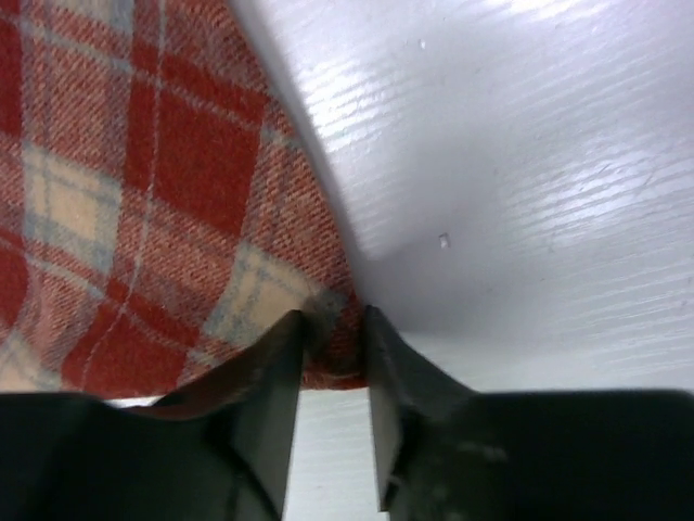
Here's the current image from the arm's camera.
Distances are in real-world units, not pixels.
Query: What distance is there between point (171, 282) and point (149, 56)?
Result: 7.7 centimeters
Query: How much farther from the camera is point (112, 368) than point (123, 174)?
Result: 2.4 centimeters
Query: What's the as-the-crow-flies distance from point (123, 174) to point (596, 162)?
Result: 15.1 centimeters
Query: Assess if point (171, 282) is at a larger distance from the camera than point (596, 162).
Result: Yep
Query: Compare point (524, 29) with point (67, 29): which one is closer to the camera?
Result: Point (524, 29)
